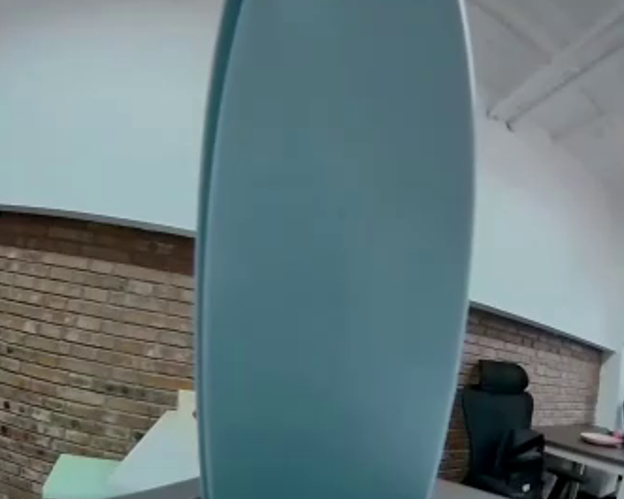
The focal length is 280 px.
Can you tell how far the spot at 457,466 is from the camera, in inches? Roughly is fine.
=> 45in
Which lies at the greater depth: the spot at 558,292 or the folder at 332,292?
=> The spot at 558,292
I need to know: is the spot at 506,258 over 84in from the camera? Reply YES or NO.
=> NO
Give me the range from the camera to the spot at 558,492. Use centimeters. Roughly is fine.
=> 82cm
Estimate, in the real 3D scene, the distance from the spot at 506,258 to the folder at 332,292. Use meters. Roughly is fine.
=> 1.78m
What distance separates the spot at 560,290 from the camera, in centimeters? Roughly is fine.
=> 159cm
